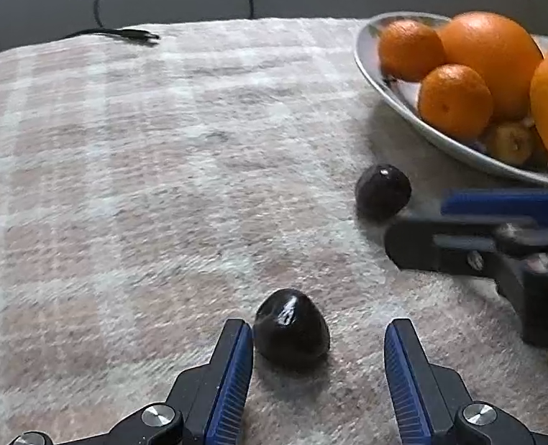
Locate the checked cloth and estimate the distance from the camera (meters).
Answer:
(75, 208), 0.174 meters

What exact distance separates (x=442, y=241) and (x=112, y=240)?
121 millimetres

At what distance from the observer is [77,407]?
4.74 inches

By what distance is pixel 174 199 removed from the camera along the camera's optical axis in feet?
0.604

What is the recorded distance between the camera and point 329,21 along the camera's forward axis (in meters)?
0.331

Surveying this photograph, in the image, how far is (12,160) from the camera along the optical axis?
7.36 inches

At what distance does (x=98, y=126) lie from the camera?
0.686 ft

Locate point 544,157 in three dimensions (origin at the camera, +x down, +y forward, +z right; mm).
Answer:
(-36, 210, 148)

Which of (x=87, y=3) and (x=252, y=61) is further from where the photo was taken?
(x=87, y=3)

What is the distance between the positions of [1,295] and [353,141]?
18.1 cm

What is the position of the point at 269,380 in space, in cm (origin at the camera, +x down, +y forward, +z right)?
(5.1, 13.6, -0.2)

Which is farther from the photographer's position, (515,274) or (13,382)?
(13,382)

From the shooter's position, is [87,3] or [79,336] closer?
[79,336]

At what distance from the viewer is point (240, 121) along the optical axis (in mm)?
225

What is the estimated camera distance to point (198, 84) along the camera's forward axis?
0.245m

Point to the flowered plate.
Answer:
[399,98]

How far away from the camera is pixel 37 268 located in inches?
5.96

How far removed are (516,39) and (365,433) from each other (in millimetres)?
216
